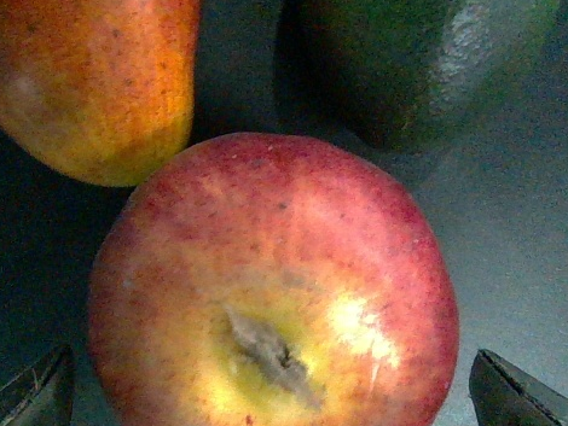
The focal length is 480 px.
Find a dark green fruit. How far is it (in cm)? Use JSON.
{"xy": [426, 40], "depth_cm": 9.9}
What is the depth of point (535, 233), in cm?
14.5
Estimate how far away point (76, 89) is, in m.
0.100
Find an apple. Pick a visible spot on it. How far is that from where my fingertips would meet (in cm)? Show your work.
Where the fingertips would meet: at (270, 364), depth ~ 10.0 cm
Apple: at (276, 324), depth ~ 7.4 cm
Ahead = object depth - fingertip depth = 7.4 - 10.0 = -2.6 cm
Right of the fingertips ~ -0.1 cm
Down from the fingertips ~ -1.2 cm
Straight-line distance = sqrt(ahead**2 + right**2 + down**2) = sqrt((-2.6)**2 + (-0.1)**2 + (-1.2)**2) = 2.9 cm
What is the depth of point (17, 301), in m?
0.149
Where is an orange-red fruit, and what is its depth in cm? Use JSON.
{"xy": [81, 64], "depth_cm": 9.8}
